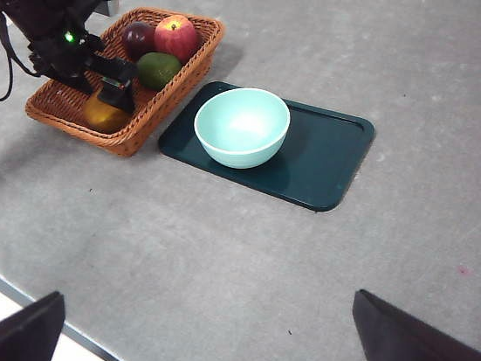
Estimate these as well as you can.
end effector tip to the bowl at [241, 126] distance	45 centimeters
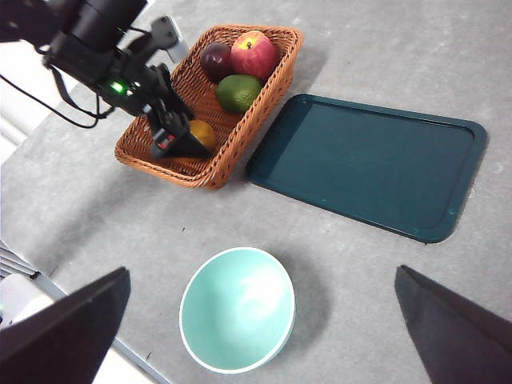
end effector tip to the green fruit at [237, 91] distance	43 centimeters
